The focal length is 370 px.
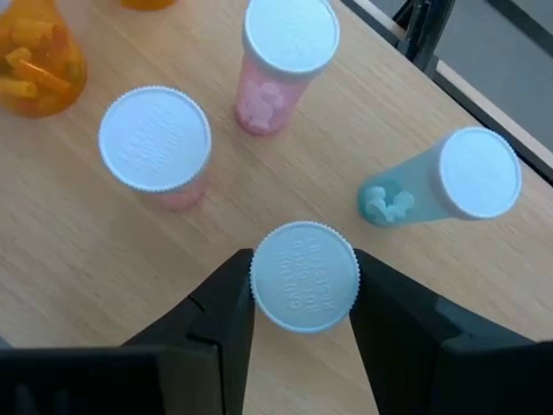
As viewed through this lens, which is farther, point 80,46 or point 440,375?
point 80,46

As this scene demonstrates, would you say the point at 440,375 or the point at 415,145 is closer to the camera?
the point at 440,375

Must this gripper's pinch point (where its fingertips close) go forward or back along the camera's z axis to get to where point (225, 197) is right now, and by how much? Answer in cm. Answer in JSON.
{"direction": "forward", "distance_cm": 4.4}

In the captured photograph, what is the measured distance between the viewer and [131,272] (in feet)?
0.467

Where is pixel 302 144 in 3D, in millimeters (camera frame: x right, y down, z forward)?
(11, -27, 162)

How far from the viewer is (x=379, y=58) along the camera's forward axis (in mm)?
174

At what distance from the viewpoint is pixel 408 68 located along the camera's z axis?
0.575 ft

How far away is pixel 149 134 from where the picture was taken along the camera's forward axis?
90 mm

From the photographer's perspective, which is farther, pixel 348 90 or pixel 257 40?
pixel 348 90

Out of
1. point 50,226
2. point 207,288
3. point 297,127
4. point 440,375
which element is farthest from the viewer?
point 297,127

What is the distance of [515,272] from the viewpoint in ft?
0.564

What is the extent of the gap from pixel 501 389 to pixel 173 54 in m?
0.158

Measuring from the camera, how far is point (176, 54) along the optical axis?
0.515ft

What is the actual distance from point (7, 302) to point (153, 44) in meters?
0.114

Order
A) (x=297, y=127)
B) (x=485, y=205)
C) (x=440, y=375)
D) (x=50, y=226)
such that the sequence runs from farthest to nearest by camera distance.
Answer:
1. (x=297, y=127)
2. (x=50, y=226)
3. (x=485, y=205)
4. (x=440, y=375)

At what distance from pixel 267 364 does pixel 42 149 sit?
0.121m

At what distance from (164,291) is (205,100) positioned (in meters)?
0.079

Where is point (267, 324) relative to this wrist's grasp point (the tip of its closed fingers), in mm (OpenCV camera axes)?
(-13, 28, 39)

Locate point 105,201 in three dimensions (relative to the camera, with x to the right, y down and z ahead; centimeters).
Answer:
(-6.6, -0.2, 14.4)

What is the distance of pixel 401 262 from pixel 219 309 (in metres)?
0.113

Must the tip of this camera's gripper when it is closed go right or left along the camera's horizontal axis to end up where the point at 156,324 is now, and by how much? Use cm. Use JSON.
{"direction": "left", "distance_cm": 3.1}

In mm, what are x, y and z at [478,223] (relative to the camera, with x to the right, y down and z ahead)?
(93, 7, 172)

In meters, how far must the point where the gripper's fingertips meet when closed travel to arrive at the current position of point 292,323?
0.028

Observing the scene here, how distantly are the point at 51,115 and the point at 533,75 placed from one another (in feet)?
5.041

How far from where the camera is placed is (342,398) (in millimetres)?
150

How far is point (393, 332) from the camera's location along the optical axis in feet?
0.243

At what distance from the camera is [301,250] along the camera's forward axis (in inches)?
3.38
